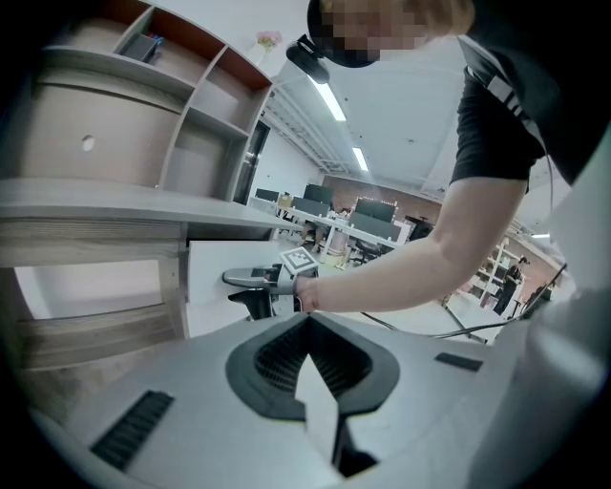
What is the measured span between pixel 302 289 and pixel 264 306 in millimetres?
86

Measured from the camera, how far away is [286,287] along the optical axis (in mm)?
288

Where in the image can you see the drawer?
(213, 287)

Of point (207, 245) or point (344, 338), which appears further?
point (207, 245)

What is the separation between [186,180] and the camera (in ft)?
1.500

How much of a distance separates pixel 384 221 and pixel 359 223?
1.231 ft

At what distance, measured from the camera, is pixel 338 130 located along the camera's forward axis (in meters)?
2.778

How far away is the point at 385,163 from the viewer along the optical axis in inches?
144.01

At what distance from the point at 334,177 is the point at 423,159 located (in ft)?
9.364

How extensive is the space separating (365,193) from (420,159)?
1940 millimetres

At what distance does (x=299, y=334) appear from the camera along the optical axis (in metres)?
0.089

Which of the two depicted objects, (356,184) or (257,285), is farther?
(356,184)

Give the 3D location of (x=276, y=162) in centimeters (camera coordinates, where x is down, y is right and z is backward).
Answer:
(-237.5, -85.1, -381.7)

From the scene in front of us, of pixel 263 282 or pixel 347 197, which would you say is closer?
pixel 263 282

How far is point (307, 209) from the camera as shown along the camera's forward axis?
2.459 meters

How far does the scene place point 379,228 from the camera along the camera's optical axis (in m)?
2.017

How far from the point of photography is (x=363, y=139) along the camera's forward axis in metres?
2.887

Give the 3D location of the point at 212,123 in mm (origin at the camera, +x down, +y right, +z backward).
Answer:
(-510, -393, -437)
